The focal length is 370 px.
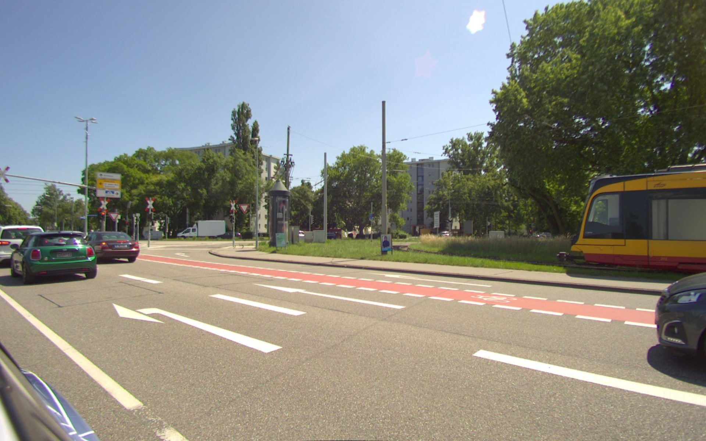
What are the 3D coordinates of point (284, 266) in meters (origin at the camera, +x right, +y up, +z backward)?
(-2.96, -2.16, -17.36)

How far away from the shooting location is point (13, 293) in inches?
344

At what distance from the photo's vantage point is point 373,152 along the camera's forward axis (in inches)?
2958

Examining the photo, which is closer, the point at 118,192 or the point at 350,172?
the point at 118,192

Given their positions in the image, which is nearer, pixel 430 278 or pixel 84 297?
pixel 84 297

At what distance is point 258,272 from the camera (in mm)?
13466

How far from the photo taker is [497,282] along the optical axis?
11.3 metres

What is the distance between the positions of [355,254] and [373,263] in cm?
303

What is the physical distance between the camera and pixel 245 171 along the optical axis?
7148 centimetres

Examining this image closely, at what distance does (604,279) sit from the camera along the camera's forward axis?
11.2m

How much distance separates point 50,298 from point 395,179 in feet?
225

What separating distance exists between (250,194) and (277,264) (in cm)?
5041

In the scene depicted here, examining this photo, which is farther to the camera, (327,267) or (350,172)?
(350,172)

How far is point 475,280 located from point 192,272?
32.7 feet

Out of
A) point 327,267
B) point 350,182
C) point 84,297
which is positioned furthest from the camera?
point 350,182

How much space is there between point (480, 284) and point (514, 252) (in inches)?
419

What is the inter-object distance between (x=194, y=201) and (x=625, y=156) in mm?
64605

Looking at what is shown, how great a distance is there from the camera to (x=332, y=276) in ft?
41.0

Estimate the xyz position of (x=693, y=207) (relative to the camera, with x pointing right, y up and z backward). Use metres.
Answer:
(10.70, 0.36, -11.36)

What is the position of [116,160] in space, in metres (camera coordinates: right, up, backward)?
(-45.32, 11.34, -72.07)

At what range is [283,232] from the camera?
28054 millimetres

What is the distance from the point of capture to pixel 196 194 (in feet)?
209

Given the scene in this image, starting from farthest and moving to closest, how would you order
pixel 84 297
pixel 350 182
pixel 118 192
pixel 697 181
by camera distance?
1. pixel 350 182
2. pixel 118 192
3. pixel 697 181
4. pixel 84 297
